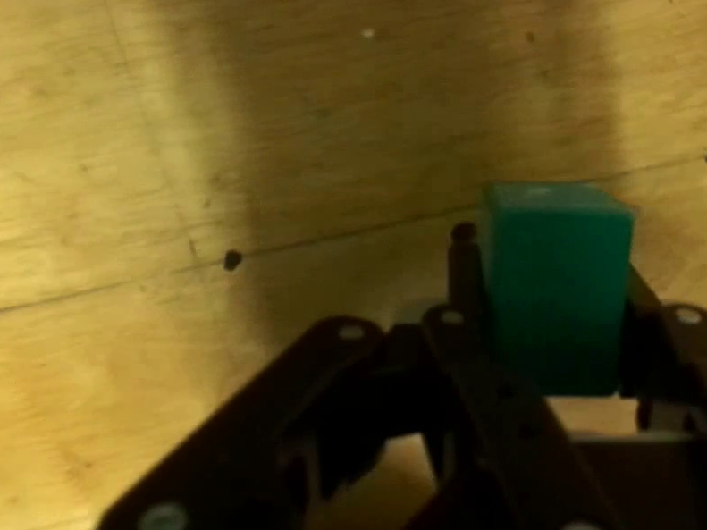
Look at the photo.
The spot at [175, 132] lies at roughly 19.2 cm from the camera.
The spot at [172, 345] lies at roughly 21.0 cm from the camera.
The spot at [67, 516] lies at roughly 22.8 cm from the camera.
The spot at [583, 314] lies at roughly 13.1 cm from the camera.
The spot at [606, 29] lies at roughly 17.9 cm from the camera.
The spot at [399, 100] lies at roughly 18.6 cm from the camera.
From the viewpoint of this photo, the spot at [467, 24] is 18.0 cm away.
